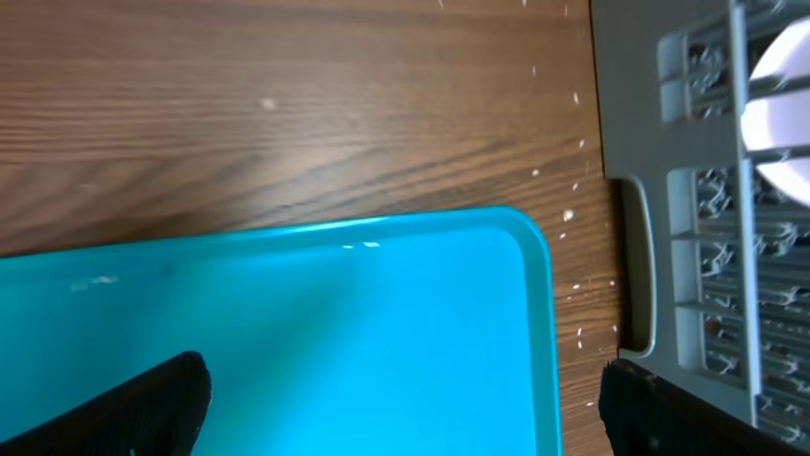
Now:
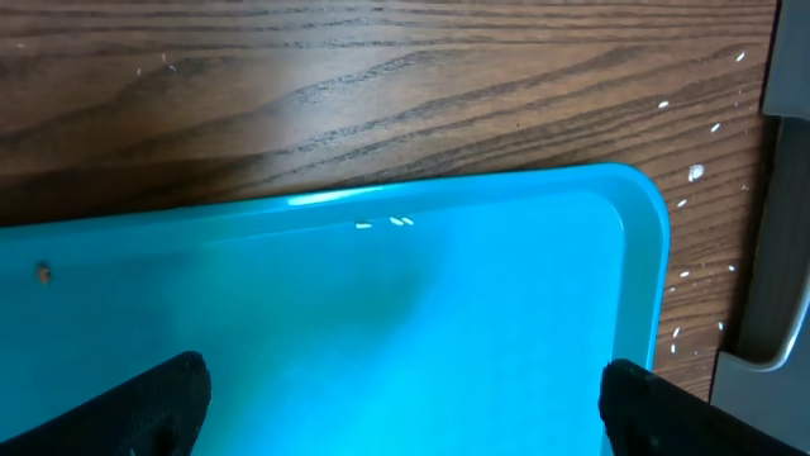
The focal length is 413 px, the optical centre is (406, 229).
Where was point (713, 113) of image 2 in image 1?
[571, 177]
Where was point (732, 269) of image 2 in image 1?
[612, 283]
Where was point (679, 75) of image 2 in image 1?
[542, 155]
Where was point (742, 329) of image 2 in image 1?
[632, 331]
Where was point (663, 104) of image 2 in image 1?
[535, 172]
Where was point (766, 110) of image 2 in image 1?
[607, 175]
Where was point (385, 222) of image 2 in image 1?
[361, 246]
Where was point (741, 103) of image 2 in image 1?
[589, 171]
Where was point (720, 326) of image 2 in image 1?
[615, 328]
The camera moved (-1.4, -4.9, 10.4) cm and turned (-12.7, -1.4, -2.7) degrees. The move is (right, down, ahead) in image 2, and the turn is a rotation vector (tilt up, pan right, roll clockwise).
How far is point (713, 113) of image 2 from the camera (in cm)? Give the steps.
Match in image 1: (571, 177)
Lens distortion: small
Corrected for the turn = (571, 177) rotated by (12.7, 1.4, 2.7) degrees = (597, 87)
Parallax in x = 597 - 713 = -116 px
Pixels from centre = 597 - 406 = 191 px
Depth = (focal length * move right - pixels from centre * move ahead) / parallax = (413 * (-1.4) - 191 * 10.4) / (-116) = (-578.2 - 1986.4) / (-116) = -2564.6 / (-116) = 22.1 cm
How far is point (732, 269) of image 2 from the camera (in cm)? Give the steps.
Match in image 1: (612, 283)
Lens distortion: small
Corrected for the turn = (612, 283) rotated by (12.7, 1.4, 2.7) degrees = (623, 201)
Parallax in x = 623 - 732 = -109 px
Pixels from centre = 623 - 406 = 217 px
Depth = (focal length * move right - pixels from centre * move ahead) / parallax = (413 * (-1.4) - 217 * 10.4) / (-109) = (-578.2 - 2256.8) / (-109) = -2835 / (-109) = 26.0 cm
